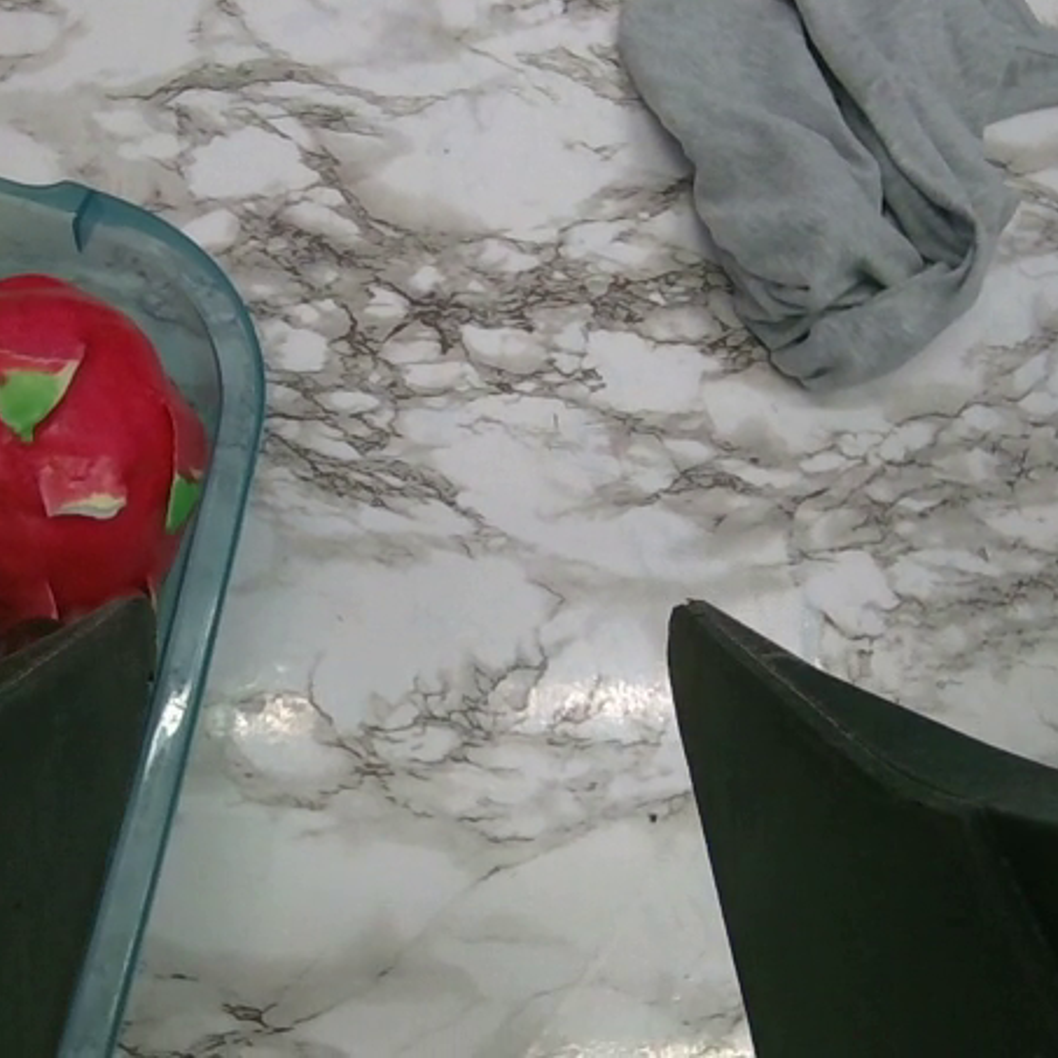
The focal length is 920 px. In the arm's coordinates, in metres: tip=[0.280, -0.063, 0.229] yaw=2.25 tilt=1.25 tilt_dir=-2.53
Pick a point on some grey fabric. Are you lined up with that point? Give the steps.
Grey fabric: pixel (827, 101)
Spot straight below the gripper: (327, 760)
Gap right in the picture ≈ 0.220 m
Gap up in the picture ≈ 0.300 m
Picture right, in the arm's axes = (cos(yaw), sin(yaw)) = (cos(2.25), sin(2.25)) = (-0.628, 0.778)
Picture up, in the arm's axes = (-sin(yaw), cos(yaw)) = (-0.778, -0.628)
Move = gap right · picture right + gap up · picture up = 0.220 · (-0.628, 0.778) + 0.300 · (-0.778, -0.628) = (-0.372, -0.017) m
Goal = tip + move = (0.280, -0.063) + (-0.372, -0.017) = (-0.092, -0.080) m
Length of the move = √((-0.372)² + (-0.017)²) = 0.372 m
Lined up (within 0.02 m)? 0.372 ≥ 0.02, so no
